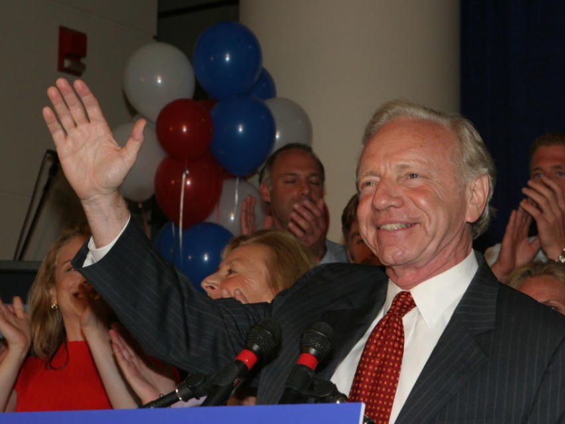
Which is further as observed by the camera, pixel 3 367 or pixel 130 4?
pixel 130 4

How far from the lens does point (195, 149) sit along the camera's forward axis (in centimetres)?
460

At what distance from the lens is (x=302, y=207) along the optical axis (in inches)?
152

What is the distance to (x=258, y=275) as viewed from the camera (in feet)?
8.64

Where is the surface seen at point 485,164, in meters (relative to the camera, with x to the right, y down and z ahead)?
(0.48, -0.11, 2.01)

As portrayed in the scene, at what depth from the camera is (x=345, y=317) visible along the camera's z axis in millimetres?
1977

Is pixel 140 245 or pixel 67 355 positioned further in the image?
pixel 67 355

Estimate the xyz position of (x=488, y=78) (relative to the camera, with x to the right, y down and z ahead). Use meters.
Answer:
(1.33, -0.86, 5.48)

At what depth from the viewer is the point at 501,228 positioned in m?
5.21

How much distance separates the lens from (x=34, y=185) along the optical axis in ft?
18.8

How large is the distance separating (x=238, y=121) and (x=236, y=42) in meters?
0.44

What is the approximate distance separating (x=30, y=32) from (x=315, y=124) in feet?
7.30

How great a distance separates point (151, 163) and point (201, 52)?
0.69 m

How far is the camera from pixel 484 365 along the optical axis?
1.68 m

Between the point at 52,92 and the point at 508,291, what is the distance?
1084mm

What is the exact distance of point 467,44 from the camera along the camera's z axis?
5588 mm

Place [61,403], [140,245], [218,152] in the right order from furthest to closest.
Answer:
[218,152] > [61,403] > [140,245]

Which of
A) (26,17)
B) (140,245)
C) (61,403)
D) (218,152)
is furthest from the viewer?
(26,17)

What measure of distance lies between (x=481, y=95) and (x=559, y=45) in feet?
1.87

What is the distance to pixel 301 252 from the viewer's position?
2.77m

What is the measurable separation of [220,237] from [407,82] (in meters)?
1.37

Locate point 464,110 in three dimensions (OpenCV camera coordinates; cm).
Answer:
(119, -66, 553)

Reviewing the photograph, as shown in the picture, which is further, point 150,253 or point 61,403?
point 61,403
